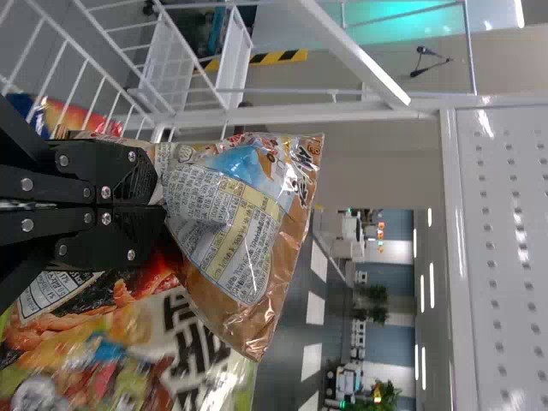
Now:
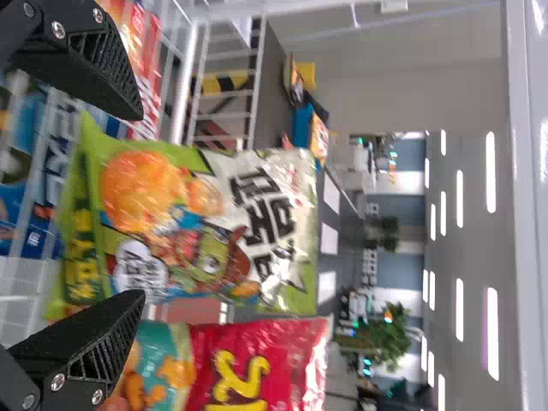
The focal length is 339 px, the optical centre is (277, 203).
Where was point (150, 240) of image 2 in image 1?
[58, 376]
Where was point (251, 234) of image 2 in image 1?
[177, 364]
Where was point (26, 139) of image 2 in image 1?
out of view
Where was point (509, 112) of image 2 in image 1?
[448, 243]
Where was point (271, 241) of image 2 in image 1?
[201, 370]
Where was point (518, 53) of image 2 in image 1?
[455, 184]
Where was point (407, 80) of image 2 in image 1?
[386, 161]
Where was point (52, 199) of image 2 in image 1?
out of view
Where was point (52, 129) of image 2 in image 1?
out of view
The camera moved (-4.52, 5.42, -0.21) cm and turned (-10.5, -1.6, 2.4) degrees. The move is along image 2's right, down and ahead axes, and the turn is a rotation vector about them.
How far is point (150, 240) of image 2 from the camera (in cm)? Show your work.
In image 1: (58, 376)
Lens distortion: small
Without the rotation = (58, 376) rotated by (10.5, 1.6, -2.4) degrees = (92, 309)
Parallax in y = 309 - 240 = 69 px
Pixels from centre = 309 - 203 = 106 px
Depth = (focal length * move down - pixels from centre * move ahead) / parallax = (339 * 5.42 - 106 * (-0.21)) / 69 = (1837.38 - (-22.26)) / 69 = 1859.64 / 69 = 27.0 cm
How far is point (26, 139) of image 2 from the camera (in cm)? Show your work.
In image 1: out of view, so can't triangulate
Depth by eye: about 30.6 cm
